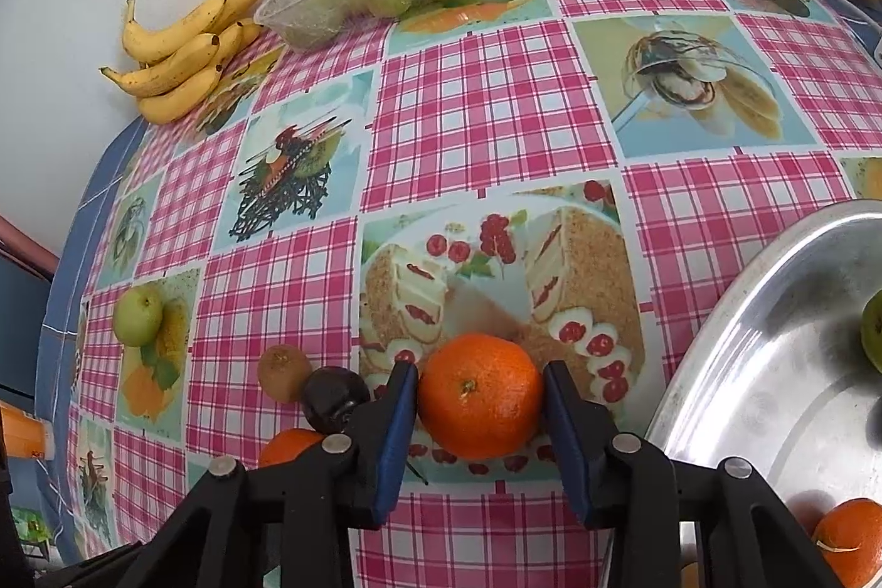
Sweeping your eyes across from the right edge, would the tangerine at (288, 443) be seen before or after the midpoint?
A: before B: after
B
If the big orange at (479, 386) and the tangerine at (288, 443) traded places in a tray, with the big orange at (479, 386) moving to where the tangerine at (288, 443) is, which way in the image would the big orange at (479, 386) move, right or left?
A: right B: left
B
